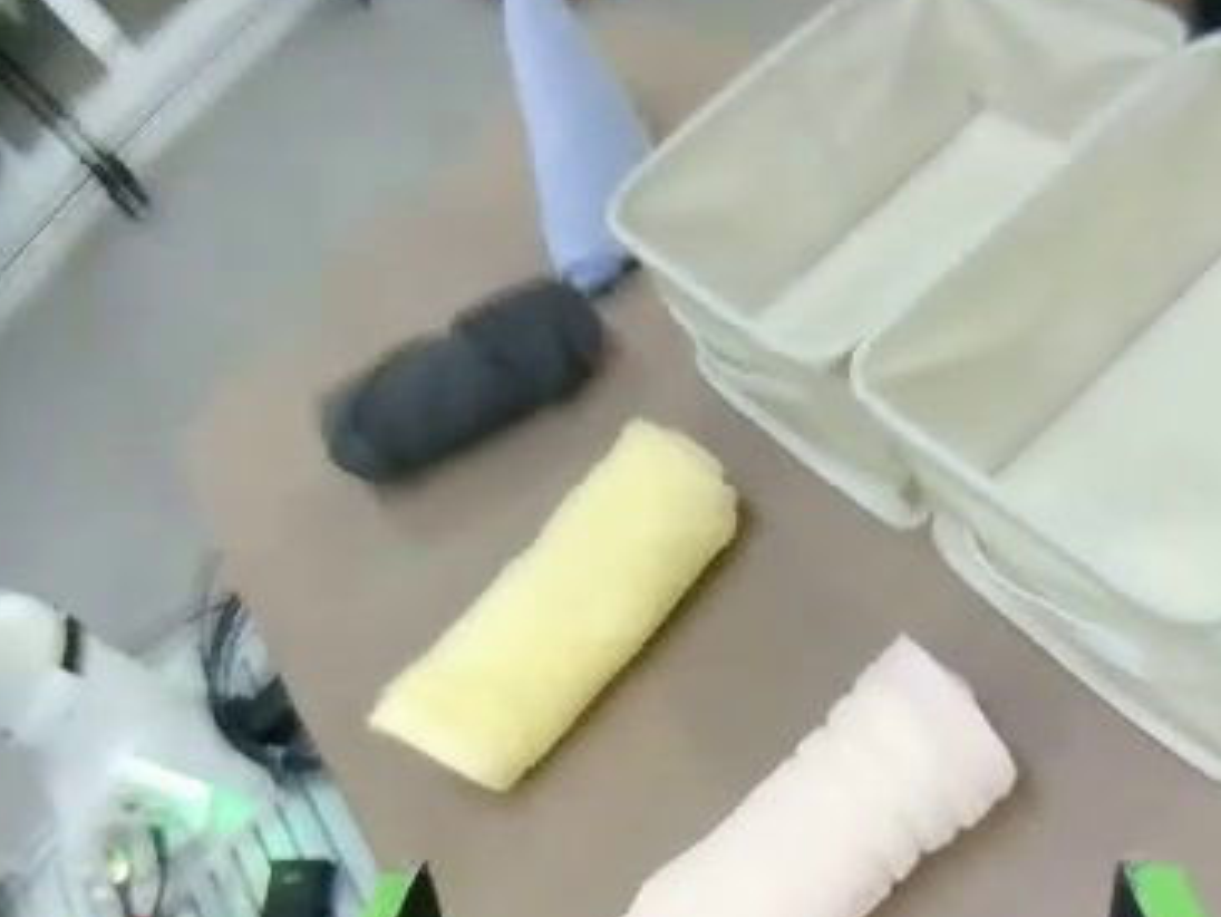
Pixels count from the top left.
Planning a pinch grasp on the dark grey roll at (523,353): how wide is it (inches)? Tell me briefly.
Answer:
3.0 inches wide.
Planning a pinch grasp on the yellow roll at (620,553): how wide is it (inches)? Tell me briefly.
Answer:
3.2 inches wide.
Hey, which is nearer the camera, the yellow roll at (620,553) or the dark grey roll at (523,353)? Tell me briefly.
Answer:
The yellow roll is the nearer one.
